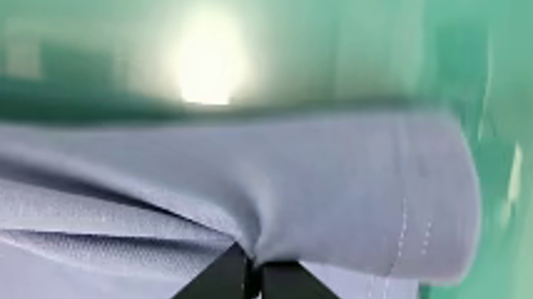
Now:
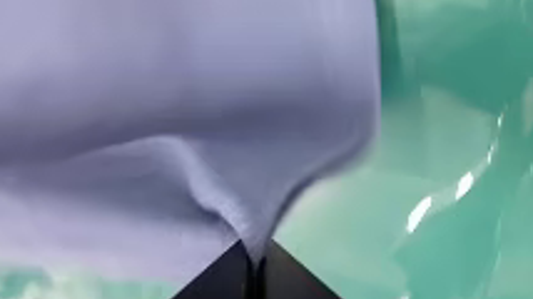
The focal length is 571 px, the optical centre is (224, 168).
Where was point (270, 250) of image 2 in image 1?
on the gripper
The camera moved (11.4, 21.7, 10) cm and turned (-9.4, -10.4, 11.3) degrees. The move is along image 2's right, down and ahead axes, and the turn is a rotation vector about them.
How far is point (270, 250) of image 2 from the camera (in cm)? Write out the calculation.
Match in image 1: it moves with the camera, so can't triangulate
Depth by eye ≈ 15.4 cm
